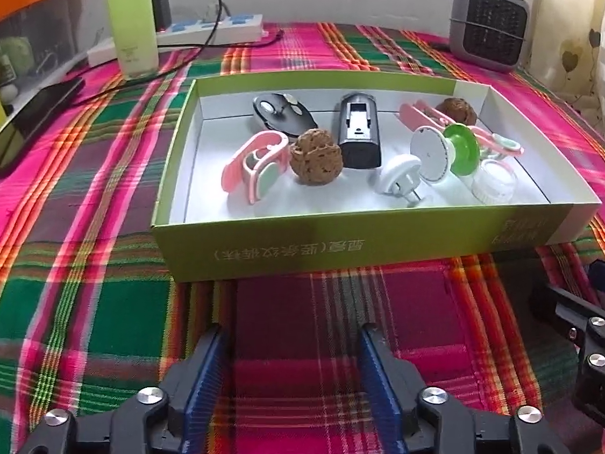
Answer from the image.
Estimate how far from the lens the pink clip at (265,149) is.
Answer:
17.8 cm
How wide does the walnut at (317,159) measure?
Answer:
2.6 cm
Work out how far the walnut at (317,159) is from the camera's viewpoint.
Answer:
16.0 cm
